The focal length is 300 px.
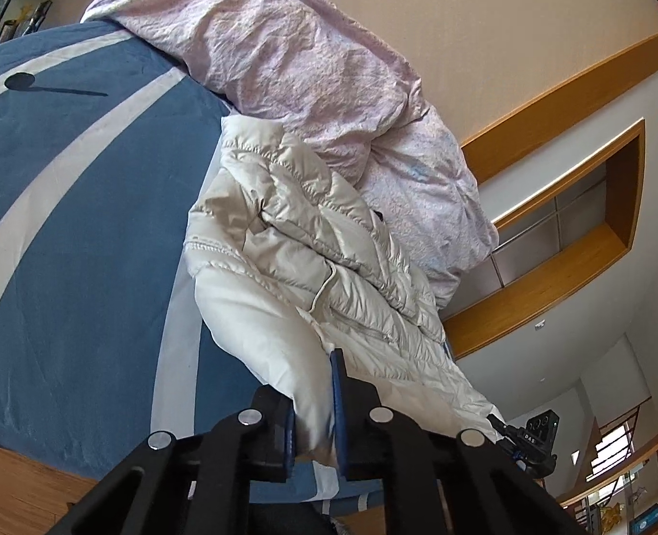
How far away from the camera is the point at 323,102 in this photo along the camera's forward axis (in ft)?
1.538

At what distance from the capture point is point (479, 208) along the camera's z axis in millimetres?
755

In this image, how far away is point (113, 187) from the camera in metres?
0.172

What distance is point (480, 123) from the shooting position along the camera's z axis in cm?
69.5

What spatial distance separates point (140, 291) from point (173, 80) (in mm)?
349

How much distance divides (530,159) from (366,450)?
3.454ft

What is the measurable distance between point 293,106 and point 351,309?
362 mm

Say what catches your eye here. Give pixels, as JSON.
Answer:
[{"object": "wood floor", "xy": [20, 495]}]

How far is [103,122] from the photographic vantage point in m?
0.184

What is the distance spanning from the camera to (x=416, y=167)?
0.655 meters

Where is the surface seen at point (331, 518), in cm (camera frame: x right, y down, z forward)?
(0.9, 41.5, 35.8)

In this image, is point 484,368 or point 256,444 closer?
point 256,444

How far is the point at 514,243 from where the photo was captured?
4.833 feet

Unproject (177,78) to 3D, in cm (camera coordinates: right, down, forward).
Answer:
(-22.5, -29.2, 33.7)

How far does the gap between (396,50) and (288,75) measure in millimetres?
327

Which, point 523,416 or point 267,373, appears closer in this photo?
point 267,373

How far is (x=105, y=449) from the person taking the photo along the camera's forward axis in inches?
3.50

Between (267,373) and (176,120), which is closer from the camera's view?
(267,373)
